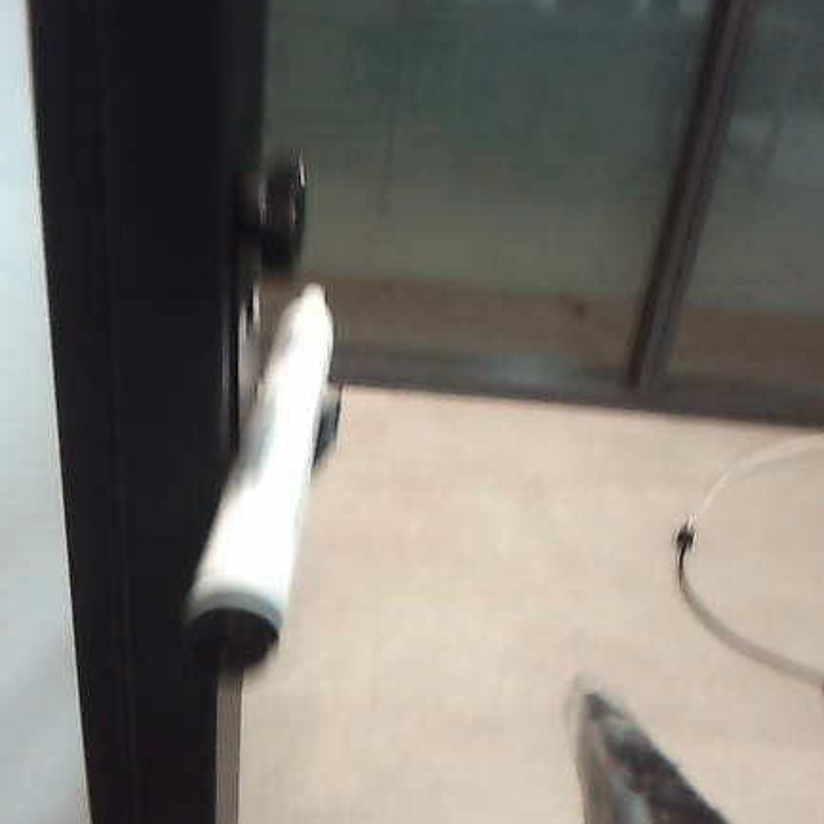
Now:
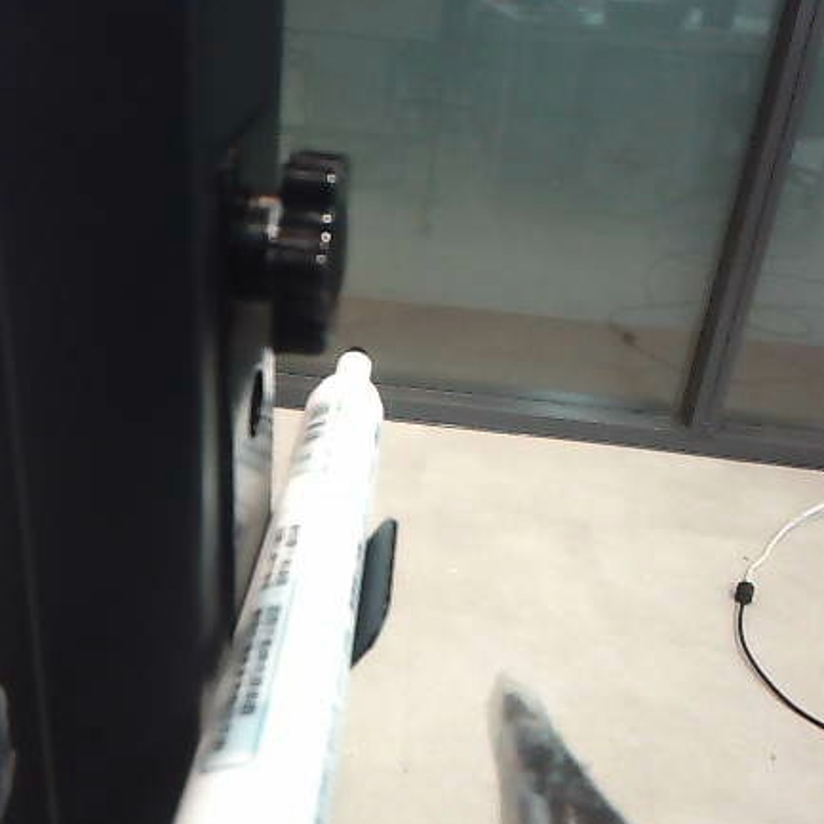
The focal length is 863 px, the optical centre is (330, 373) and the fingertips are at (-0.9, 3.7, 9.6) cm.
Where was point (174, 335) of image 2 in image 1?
[208, 266]
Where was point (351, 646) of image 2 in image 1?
[311, 466]
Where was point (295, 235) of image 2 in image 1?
[277, 212]
